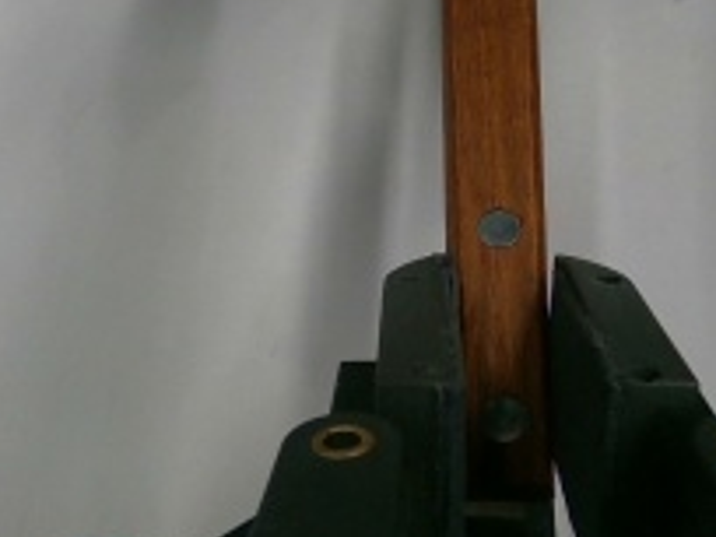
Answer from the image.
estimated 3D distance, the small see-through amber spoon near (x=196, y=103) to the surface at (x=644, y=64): Small see-through amber spoon not found.
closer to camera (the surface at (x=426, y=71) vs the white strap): White strap not found.
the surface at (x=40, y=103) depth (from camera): 194 millimetres.
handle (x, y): (x=493, y=205)
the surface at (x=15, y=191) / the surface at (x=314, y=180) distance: 68 millimetres.
